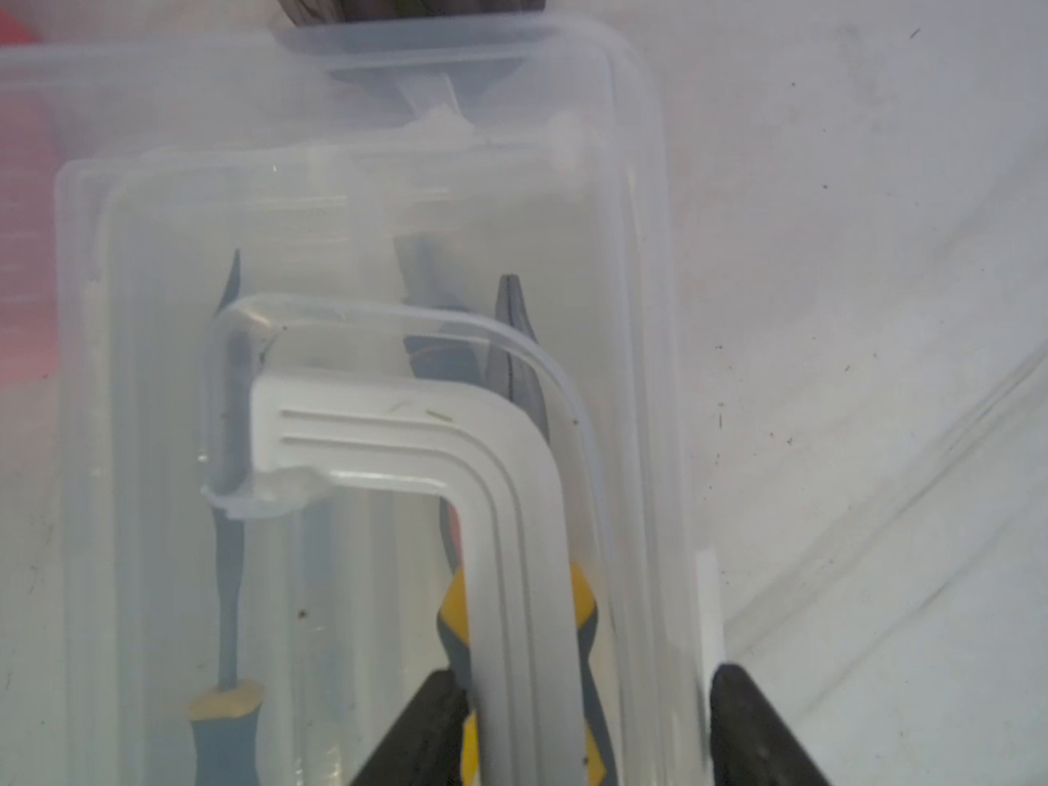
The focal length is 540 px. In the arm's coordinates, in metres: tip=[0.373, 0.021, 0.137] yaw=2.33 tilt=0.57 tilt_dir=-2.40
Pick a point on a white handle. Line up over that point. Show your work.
White handle: at (511, 503)
Where the gripper would land: (582, 700)
Offset right in the picture ≈ -0.013 m
Offset up in the picture ≈ 0.031 m
Picture right, in the arm's axes = (cos(yaw), sin(yaw)) = (cos(2.33), sin(2.33)) = (-0.688, 0.725)
Picture up, in the arm's axes = (-sin(yaw), cos(yaw)) = (-0.725, -0.688)
Move = offset right · picture right + offset up · picture up = -0.013 · (-0.688, 0.725) + 0.031 · (-0.725, -0.688) = (-0.014, -0.031) m
Target = tip + move = (0.373, 0.021) + (-0.014, -0.031) = (0.359, -0.010) m
Distance to move = √((-0.014)² + (-0.031)²) = 0.034 m
Lined up already (within 0.02 m)? 0.034 ≥ 0.02, so no
